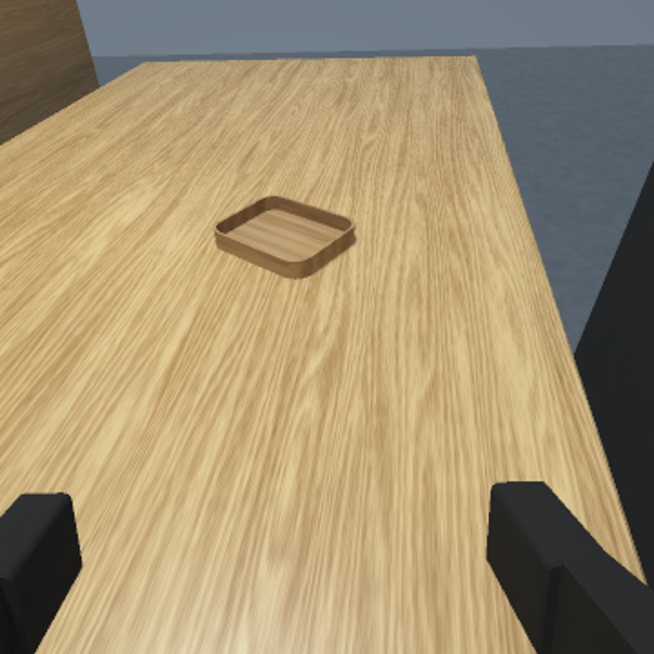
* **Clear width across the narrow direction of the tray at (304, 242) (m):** 0.07 m
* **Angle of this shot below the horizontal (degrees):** 40 degrees
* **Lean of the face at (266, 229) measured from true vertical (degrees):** 90 degrees
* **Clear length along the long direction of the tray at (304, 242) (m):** 0.09 m
